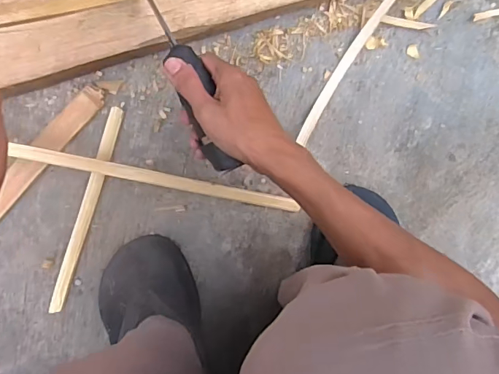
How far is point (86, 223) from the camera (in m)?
0.518
